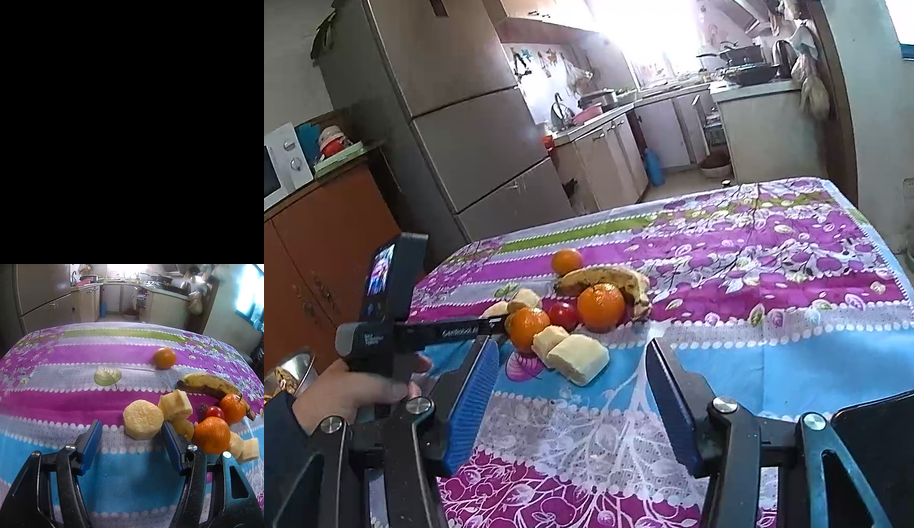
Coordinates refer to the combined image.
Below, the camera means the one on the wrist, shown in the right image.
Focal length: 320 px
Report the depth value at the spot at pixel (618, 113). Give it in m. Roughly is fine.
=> ~2.36 m
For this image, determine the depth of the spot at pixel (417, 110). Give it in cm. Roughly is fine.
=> ~80 cm
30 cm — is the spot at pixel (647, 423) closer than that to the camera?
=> yes
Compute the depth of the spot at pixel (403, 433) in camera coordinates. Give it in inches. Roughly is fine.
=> ~2 in
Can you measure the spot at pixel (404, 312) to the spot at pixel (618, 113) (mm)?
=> ~2508 mm
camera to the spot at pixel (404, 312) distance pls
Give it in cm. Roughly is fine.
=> ~23 cm
